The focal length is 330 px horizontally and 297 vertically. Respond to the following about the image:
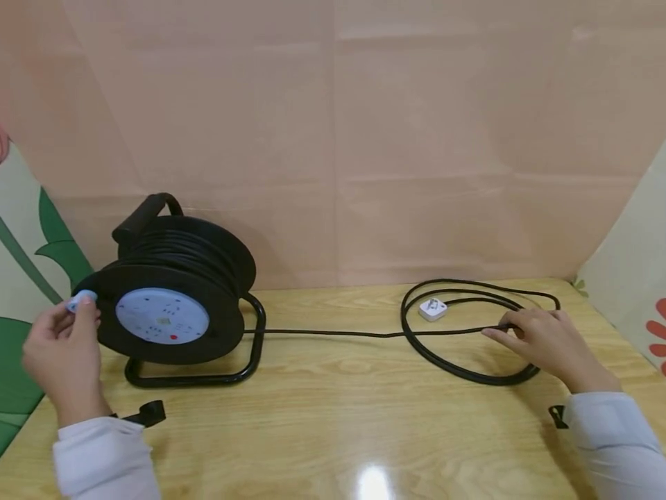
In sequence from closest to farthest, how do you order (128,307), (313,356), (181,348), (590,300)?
(128,307), (181,348), (313,356), (590,300)

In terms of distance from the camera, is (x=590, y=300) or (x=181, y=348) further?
(x=590, y=300)

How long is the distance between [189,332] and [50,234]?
1.089 ft

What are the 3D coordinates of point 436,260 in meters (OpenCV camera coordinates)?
(0.219, 0.025, 0.707)

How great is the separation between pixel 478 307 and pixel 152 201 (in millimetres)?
639

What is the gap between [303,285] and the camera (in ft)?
2.417

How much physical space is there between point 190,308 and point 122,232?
14.3 cm

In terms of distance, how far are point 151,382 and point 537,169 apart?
764mm

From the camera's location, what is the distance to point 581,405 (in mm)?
389

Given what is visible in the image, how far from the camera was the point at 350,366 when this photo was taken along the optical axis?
1.851 ft

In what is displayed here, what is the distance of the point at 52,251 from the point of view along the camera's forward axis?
563 millimetres

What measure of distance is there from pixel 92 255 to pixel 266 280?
1.128 feet

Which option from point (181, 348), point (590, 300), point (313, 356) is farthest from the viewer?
point (590, 300)

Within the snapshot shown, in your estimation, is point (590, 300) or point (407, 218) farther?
point (590, 300)

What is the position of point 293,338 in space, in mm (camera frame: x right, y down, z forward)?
(-75, 183, 616)

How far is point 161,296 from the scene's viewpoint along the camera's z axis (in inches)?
17.26

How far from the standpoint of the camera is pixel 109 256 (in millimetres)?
636

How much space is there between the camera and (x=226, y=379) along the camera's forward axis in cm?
54.9

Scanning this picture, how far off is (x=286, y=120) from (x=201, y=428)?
52.0 cm

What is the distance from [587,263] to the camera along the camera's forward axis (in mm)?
696

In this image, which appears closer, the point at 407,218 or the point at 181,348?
the point at 181,348

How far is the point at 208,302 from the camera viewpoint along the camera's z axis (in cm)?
46.7

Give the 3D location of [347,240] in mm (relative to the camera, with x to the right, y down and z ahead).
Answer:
(30, -22, 659)
